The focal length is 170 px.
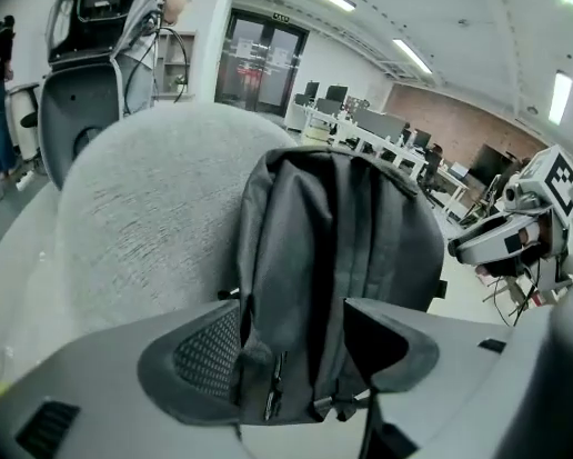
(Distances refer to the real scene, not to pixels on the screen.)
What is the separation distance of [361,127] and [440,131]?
275.8 cm

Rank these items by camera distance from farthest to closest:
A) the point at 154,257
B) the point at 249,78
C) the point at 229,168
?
the point at 249,78 > the point at 229,168 > the point at 154,257

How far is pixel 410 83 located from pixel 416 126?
50.98 inches

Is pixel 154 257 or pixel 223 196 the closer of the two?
pixel 154 257

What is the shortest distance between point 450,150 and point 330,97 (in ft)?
9.368

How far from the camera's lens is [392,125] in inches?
52.94

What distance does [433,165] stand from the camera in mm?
2032

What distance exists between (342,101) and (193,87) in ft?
6.590

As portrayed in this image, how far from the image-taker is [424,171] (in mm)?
2313

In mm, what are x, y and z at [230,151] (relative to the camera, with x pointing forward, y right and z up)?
(194, -72, 97)

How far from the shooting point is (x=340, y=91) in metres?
1.999

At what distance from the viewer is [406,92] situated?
2.945 meters

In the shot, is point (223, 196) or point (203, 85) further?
point (203, 85)

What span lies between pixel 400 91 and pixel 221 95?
15.362 ft

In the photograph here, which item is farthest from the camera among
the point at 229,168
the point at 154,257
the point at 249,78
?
the point at 249,78

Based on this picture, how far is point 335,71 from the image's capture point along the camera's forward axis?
2991 millimetres

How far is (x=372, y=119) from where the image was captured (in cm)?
155.7

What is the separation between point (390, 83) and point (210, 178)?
234.51 inches

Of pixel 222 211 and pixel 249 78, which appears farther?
pixel 249 78

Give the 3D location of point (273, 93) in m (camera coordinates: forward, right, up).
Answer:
(3.296, -0.361, 3.237)

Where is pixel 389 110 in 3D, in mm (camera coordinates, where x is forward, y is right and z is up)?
(3558, 2881, 3363)

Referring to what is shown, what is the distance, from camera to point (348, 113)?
203.5 cm

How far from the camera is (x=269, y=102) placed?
344.0 cm
